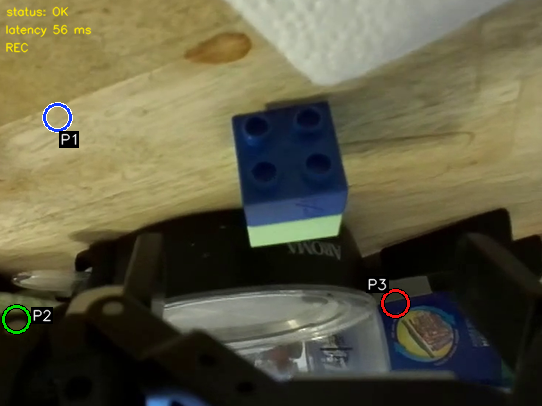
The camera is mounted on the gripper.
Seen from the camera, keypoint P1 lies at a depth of 16 centimeters.
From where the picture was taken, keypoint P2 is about 10 centimeters away.
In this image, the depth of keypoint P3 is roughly 42 centimeters.
